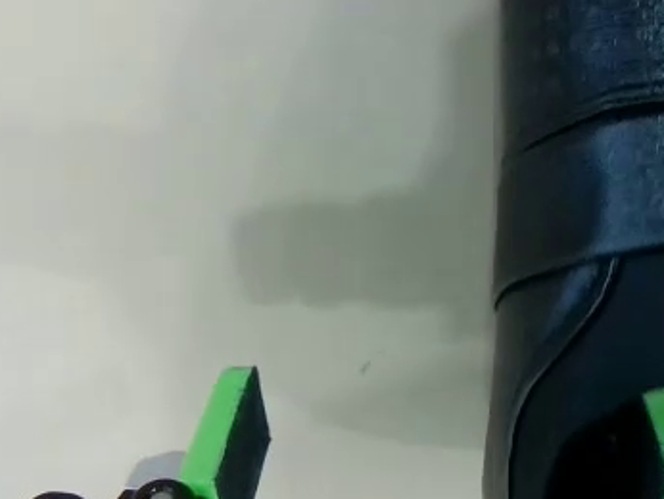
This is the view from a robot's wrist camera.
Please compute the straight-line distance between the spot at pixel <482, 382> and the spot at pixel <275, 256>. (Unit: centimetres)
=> approximately 7.5 cm
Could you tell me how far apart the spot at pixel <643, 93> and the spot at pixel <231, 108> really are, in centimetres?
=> approximately 11.2 cm
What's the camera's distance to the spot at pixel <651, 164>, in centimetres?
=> approximately 9.7 cm
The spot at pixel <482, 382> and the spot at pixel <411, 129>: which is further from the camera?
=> the spot at pixel <482, 382>
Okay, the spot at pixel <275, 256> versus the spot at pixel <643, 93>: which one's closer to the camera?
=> the spot at pixel <643, 93>
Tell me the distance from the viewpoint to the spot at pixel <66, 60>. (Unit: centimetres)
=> approximately 18.0 cm
